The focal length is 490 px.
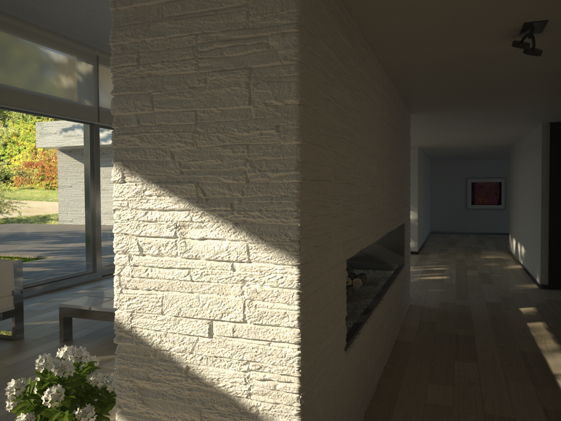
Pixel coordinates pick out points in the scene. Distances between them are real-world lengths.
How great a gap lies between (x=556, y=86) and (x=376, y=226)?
2.00 meters

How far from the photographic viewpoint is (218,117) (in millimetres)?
1562

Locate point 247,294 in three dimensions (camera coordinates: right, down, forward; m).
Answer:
(-0.11, 0.29, 1.54)

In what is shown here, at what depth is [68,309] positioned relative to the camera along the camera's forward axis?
3779 millimetres

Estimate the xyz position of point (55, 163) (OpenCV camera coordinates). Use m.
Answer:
(-2.70, -0.49, 5.84)

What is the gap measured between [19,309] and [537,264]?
565 cm

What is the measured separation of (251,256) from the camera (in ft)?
5.04

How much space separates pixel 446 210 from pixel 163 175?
12267 millimetres

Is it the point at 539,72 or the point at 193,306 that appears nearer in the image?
the point at 193,306

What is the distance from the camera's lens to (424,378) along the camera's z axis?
3.04 metres

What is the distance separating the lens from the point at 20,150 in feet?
17.6

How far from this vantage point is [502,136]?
7.16m

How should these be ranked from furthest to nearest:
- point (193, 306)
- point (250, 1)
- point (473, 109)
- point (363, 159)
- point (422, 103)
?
point (473, 109) > point (422, 103) > point (363, 159) > point (193, 306) > point (250, 1)

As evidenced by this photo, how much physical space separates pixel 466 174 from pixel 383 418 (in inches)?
443

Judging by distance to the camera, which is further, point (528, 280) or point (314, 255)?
point (528, 280)

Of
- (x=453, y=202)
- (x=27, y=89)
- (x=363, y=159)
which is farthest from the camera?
(x=453, y=202)

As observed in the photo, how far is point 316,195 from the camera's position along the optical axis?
1646mm

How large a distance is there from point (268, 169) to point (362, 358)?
138cm

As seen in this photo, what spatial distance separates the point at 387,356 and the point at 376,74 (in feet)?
6.22

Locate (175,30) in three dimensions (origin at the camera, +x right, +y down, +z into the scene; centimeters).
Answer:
(-35, -57, 160)

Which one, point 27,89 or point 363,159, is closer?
point 363,159

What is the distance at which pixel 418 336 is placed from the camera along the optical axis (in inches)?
154

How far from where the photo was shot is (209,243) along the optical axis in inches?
62.4
